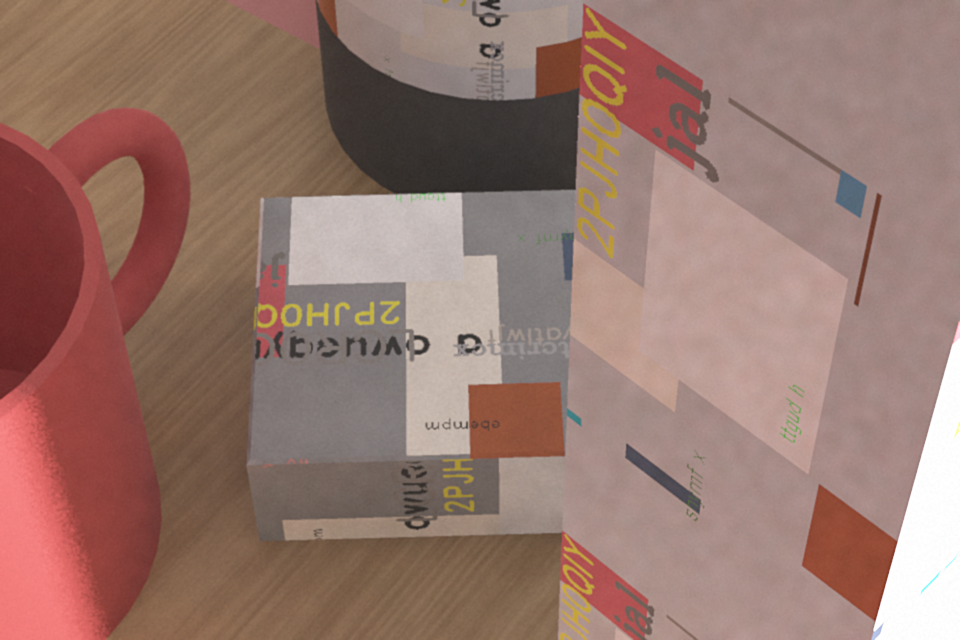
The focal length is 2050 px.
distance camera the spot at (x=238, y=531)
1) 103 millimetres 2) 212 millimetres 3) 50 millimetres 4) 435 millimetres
4) 435 millimetres
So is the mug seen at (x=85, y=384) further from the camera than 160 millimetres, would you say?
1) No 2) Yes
2) Yes
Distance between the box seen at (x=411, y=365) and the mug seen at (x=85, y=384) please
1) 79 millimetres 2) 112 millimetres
1) 79 millimetres
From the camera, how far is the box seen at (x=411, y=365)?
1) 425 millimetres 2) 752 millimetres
1) 425 millimetres
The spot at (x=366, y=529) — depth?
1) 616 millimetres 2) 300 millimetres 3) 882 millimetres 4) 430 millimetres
4) 430 millimetres
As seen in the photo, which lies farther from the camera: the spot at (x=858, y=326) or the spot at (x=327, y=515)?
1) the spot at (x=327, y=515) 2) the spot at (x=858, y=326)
1) the spot at (x=327, y=515)
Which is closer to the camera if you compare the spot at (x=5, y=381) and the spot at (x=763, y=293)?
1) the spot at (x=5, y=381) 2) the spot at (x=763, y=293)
2) the spot at (x=763, y=293)
